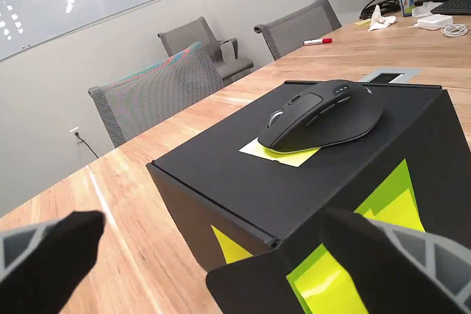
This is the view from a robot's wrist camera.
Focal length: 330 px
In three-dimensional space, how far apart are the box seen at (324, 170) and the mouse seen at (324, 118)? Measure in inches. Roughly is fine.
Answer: 2
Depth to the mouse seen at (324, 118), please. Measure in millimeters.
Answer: 268
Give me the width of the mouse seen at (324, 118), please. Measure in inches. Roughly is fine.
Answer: 2
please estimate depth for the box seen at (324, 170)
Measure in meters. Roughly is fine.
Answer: 0.23
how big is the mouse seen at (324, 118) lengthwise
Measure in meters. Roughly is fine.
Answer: 0.09
